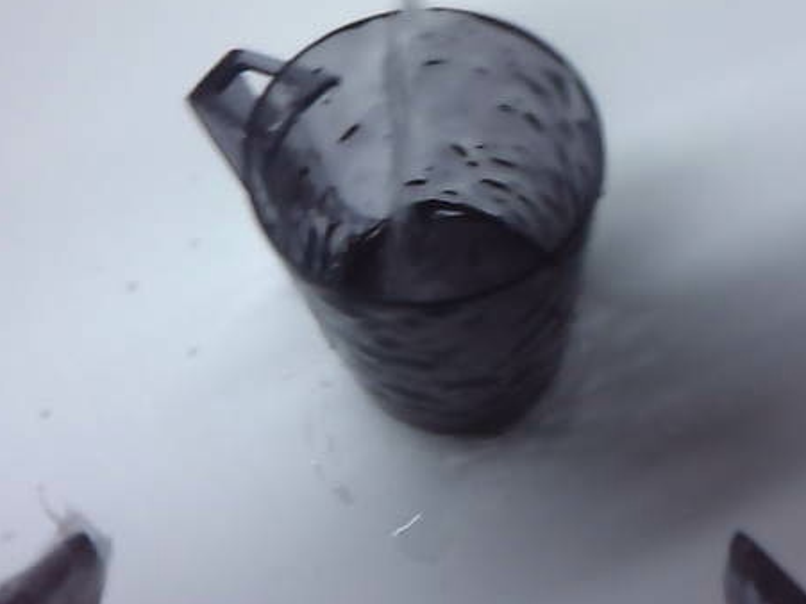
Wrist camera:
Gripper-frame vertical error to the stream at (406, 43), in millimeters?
up 27 millimeters
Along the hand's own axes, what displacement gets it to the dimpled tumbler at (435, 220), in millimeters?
left 7 millimeters, down 38 millimeters and forward 160 millimeters
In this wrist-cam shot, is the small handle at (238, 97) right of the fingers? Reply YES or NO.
NO
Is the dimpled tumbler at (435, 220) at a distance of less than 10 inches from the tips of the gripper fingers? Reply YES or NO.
YES
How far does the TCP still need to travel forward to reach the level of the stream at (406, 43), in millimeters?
about 127 millimeters
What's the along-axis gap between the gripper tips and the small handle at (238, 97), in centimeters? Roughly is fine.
about 12 centimeters
